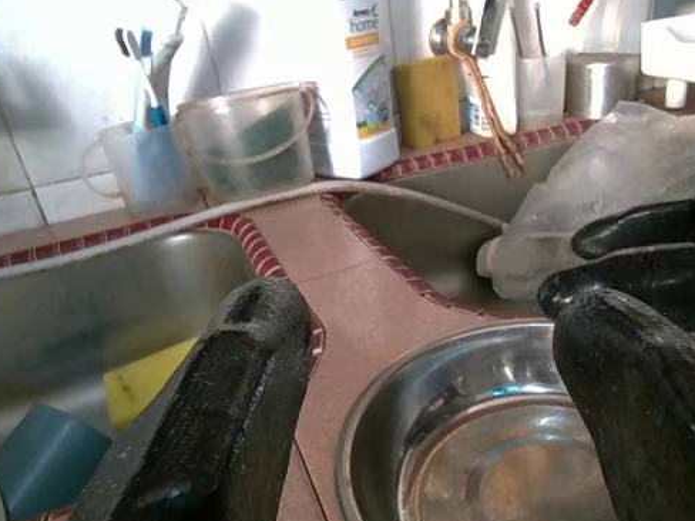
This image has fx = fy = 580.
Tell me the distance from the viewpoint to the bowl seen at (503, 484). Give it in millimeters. 205 millimeters or so.
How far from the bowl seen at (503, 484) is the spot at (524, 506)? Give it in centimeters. approx 1.2 centimeters
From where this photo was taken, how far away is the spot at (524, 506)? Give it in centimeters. That's 19.5 centimeters.
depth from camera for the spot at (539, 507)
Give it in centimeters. The spot at (539, 507) sits about 19.3 centimeters away.
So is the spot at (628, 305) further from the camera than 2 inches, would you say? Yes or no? yes
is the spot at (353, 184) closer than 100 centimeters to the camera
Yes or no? yes
